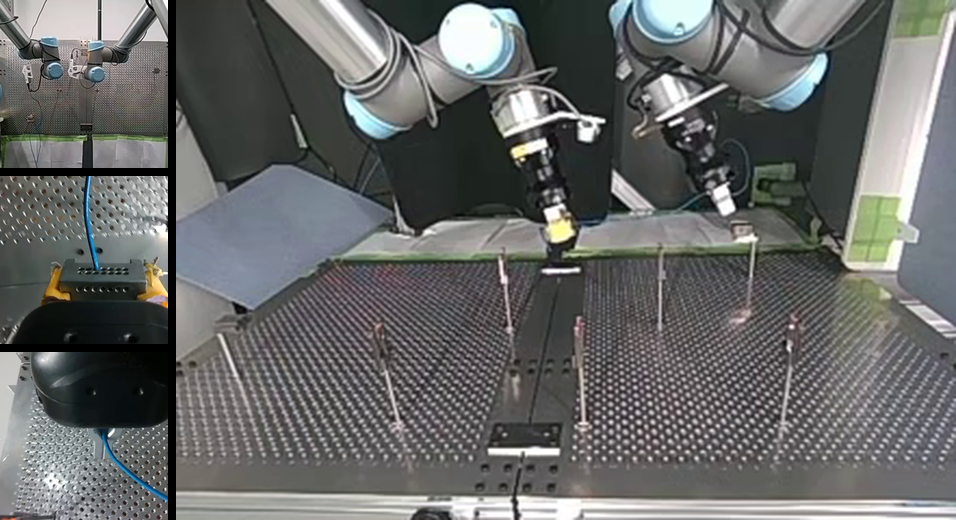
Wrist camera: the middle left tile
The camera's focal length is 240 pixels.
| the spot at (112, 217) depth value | 0.393 meters. |
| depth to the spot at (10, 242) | 0.401 meters. |
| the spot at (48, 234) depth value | 0.398 meters. |
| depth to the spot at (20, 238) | 0.400 meters. |
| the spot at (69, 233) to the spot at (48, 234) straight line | 0.035 meters. |
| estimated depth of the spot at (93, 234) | 0.398 meters. |
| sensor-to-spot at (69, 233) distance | 0.397 meters. |
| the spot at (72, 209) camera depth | 0.390 meters. |
